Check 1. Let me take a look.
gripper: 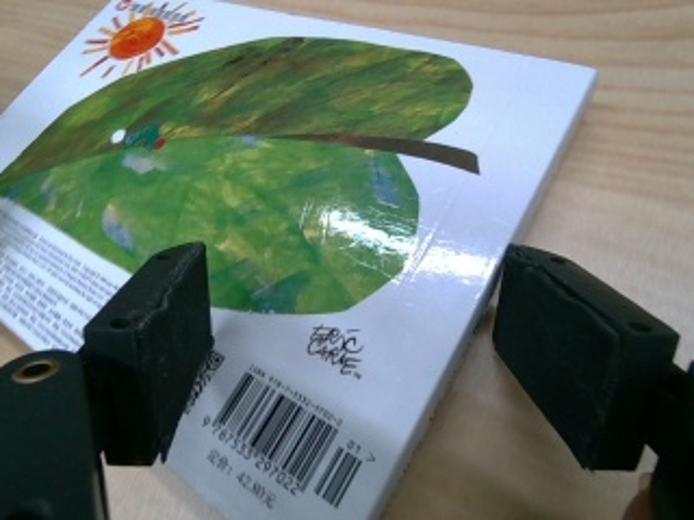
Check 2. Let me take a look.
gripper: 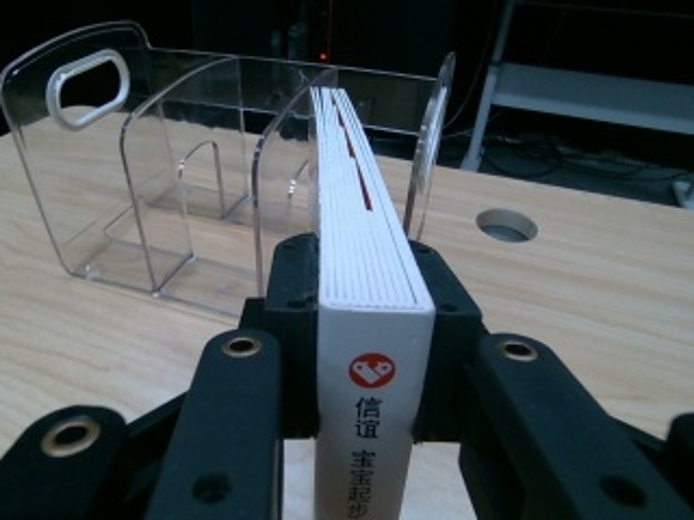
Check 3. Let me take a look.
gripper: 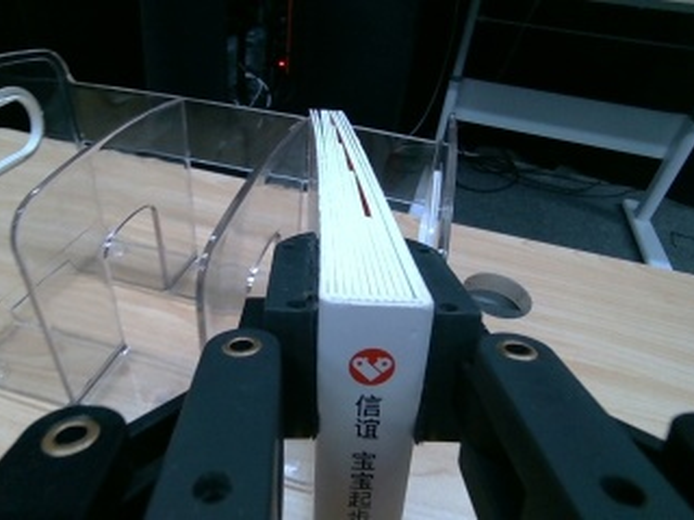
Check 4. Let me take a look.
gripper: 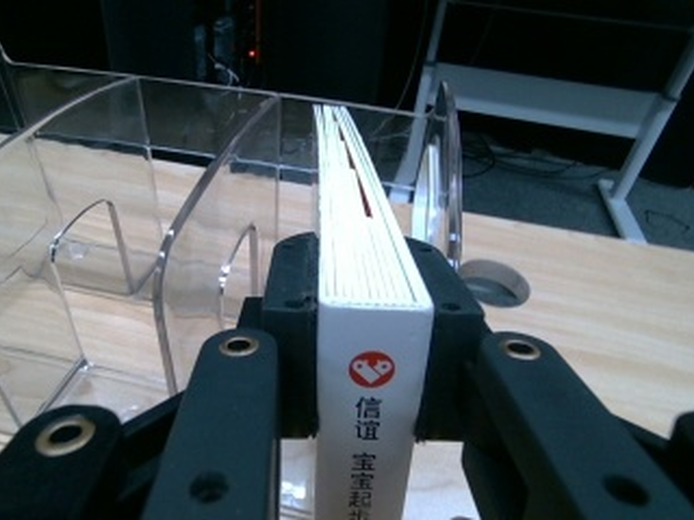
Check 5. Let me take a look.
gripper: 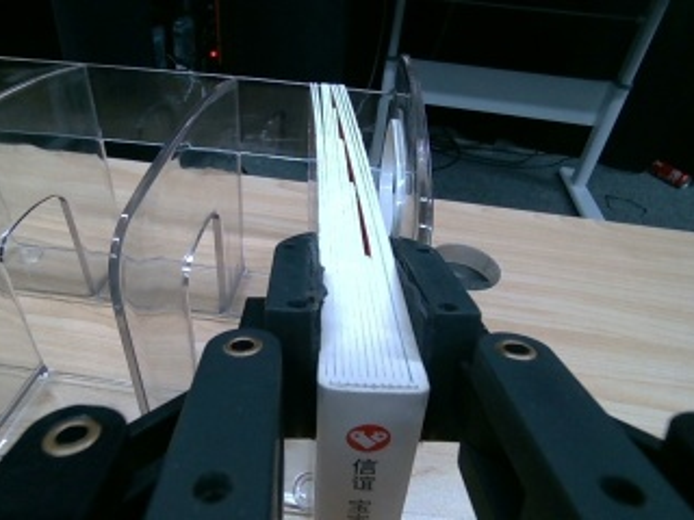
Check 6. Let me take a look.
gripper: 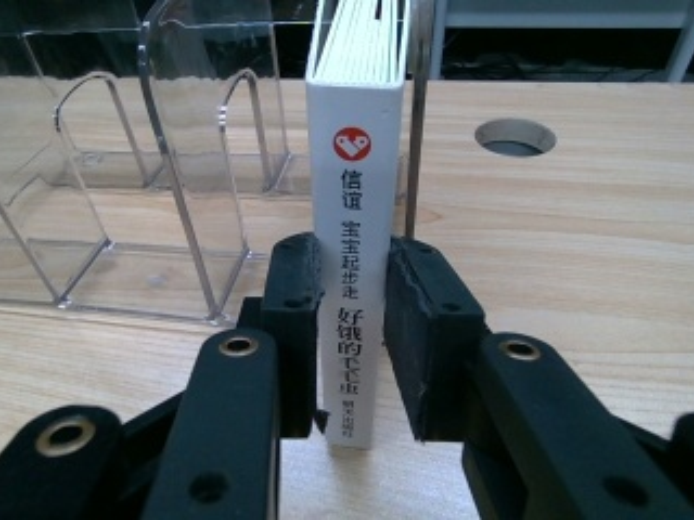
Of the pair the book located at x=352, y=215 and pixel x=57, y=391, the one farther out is pixel x=57, y=391.
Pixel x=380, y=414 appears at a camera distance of 0.178 meters.
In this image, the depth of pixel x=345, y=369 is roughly 0.129 meters.
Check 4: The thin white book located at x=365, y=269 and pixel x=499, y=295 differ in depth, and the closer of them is the thin white book located at x=365, y=269.
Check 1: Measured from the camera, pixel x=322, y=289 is 0.097 meters away.
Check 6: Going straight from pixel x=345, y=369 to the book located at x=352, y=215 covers 0.055 meters.
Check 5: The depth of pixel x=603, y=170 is 2.013 meters.
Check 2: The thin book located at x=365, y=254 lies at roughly 0.087 meters from the camera.
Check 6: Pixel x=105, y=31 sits 0.230 meters from the camera.
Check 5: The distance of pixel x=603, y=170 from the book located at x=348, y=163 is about 2.157 meters.
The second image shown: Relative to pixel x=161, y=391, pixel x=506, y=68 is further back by 1.374 meters.
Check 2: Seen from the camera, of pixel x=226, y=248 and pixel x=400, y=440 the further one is pixel x=226, y=248.
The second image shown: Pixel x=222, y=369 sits 0.066 meters from the camera.
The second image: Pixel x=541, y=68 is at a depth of 1.600 meters.
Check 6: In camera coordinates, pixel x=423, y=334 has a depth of 0.078 meters.
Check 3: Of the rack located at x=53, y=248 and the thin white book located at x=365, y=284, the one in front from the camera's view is the thin white book.
